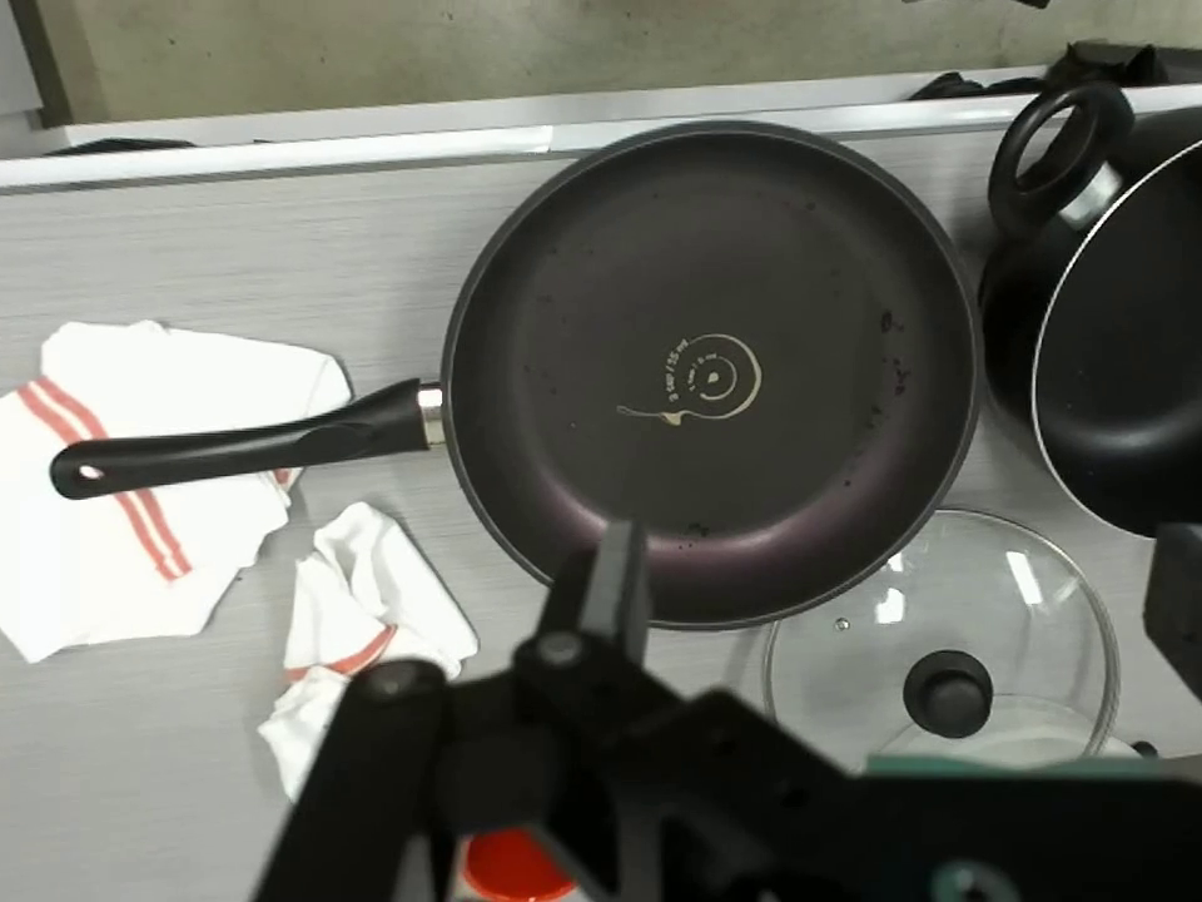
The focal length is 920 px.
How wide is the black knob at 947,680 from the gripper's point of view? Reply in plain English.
The span of the black knob at 947,680 from edge to edge is 5.7 centimetres.
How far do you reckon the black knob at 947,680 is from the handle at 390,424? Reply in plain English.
distance from the black knob at 947,680 to the handle at 390,424 is roughly 38.9 centimetres
